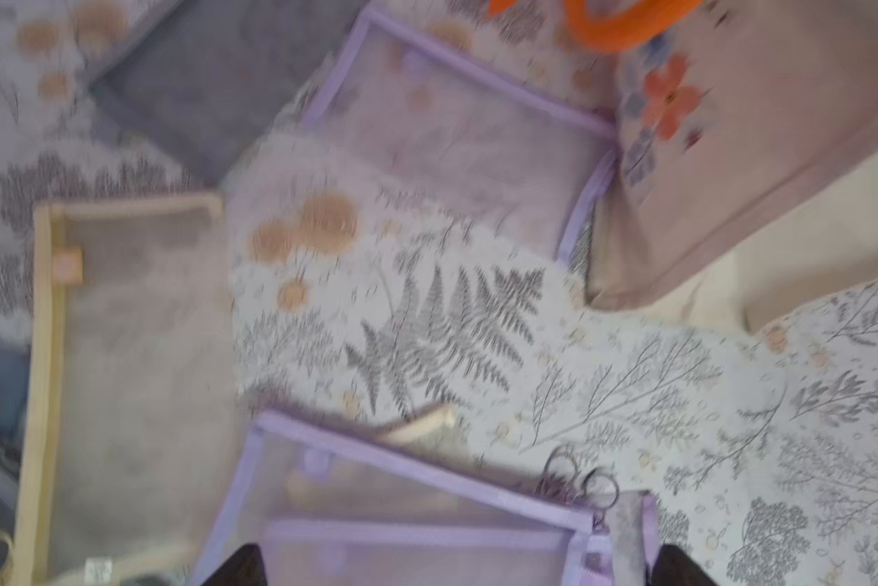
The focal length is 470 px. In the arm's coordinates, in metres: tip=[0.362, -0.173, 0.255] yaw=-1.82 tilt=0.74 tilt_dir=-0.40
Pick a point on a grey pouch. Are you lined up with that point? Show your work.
Grey pouch: at (223, 51)
Going straight down, the gripper lands at: (420, 467)
Error right in the image ≈ -0.159 m
Error up in the image ≈ 0.292 m
Image right, in the arm's axes = (cos(yaw), sin(yaw)) = (cos(-1.82), sin(-1.82)) = (-0.247, -0.969)
Image up, in the arm's axes = (-sin(yaw), cos(yaw)) = (0.969, -0.247)
Move = error right * image right + error up * image up = -0.159 * (-0.247, -0.969) + 0.292 * (0.969, -0.247) = (0.322, 0.082) m
Goal = tip + move = (0.362, -0.173) + (0.322, 0.082) = (0.684, -0.091) m
Length of the move = sqrt(0.322^2 + 0.082^2) = 0.332 m
Lined up (within 0.02 m)? 0.332 >= 0.02, so no
